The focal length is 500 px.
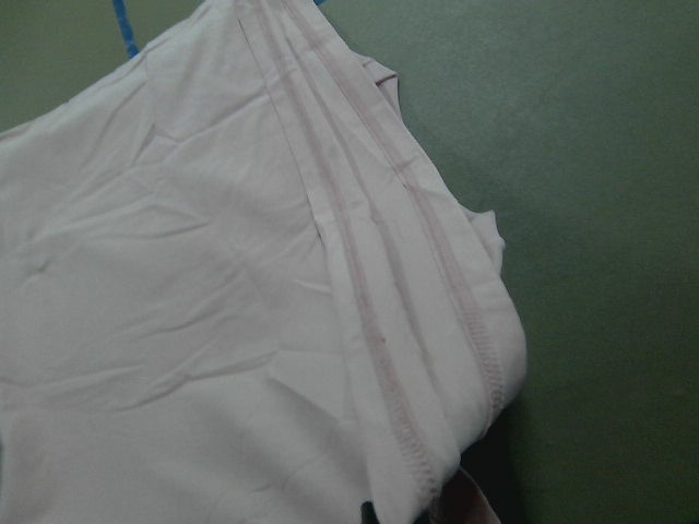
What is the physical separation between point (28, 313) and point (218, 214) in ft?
0.554

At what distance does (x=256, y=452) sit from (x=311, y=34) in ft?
0.928

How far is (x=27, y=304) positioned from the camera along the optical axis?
37.9 centimetres

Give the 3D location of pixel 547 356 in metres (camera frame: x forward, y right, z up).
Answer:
(0.269, 0.105, -0.051)

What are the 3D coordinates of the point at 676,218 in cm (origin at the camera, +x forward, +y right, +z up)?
(26.8, 17.3, 2.2)

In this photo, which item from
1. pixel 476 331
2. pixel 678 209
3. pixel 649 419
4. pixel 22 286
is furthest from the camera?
pixel 22 286

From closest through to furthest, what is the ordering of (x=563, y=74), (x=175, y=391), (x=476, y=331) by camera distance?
1. (x=476, y=331)
2. (x=563, y=74)
3. (x=175, y=391)

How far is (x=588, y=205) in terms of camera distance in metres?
0.283

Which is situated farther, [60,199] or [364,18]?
[60,199]

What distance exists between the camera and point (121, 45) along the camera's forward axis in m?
0.422

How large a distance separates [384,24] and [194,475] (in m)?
0.322

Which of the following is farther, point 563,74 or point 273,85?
point 273,85

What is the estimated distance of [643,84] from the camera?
29.1 centimetres

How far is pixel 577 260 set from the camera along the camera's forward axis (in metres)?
0.277

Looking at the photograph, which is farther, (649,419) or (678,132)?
(678,132)

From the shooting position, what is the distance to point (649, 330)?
0.258 meters

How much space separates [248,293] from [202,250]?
0.047m

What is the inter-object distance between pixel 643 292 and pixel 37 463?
0.390 metres

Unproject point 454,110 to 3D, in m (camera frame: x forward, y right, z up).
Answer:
(0.321, 0.066, 0.095)

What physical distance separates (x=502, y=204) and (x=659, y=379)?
0.121 metres

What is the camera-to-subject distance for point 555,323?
0.892 feet

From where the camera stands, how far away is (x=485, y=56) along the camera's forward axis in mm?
325

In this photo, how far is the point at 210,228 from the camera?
13.56 inches
